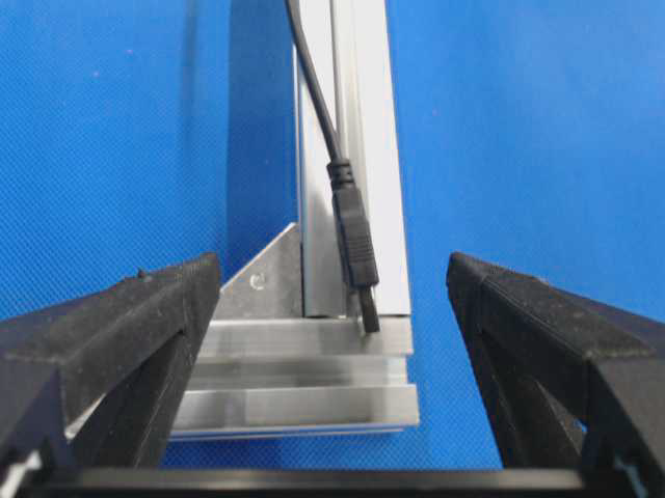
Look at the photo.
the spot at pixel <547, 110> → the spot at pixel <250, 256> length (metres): 0.129
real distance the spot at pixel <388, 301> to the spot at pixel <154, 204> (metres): 0.089
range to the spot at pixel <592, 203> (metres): 0.241
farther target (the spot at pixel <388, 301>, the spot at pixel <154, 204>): spot at pixel <154, 204>
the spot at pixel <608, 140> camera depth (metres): 0.252
